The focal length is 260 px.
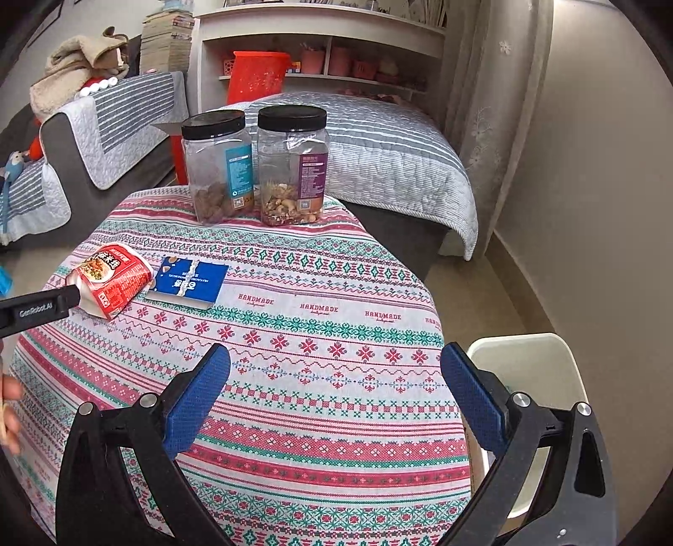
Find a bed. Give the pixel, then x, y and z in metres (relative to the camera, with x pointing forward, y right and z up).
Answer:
(379, 143), at (0.402, 0.073, 0.225)

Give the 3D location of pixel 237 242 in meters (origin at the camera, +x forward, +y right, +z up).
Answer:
(0.337, -0.137, 0.043)

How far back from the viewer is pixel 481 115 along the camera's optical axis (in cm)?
45.0

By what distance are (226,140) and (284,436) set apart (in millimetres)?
339

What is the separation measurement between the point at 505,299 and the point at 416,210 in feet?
1.71

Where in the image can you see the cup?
[112,277]

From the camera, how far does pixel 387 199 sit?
0.44 m

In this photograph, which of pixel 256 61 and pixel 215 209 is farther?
pixel 256 61

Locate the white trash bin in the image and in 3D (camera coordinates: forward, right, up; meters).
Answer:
[534,366], at (0.311, 0.322, -0.150)

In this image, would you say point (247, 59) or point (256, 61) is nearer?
point (247, 59)

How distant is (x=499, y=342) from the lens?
0.27 meters

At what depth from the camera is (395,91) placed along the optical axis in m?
1.02

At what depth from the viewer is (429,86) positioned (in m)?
0.91

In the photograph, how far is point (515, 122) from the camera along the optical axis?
0.44 meters

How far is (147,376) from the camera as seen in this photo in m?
0.19

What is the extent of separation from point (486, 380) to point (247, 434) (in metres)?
0.19

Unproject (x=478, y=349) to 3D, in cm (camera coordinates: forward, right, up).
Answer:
(26.7, 16.9, -9.0)

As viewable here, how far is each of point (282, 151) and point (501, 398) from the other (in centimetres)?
32.7

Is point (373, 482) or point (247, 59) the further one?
point (247, 59)

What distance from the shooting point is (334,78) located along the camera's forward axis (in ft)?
3.02
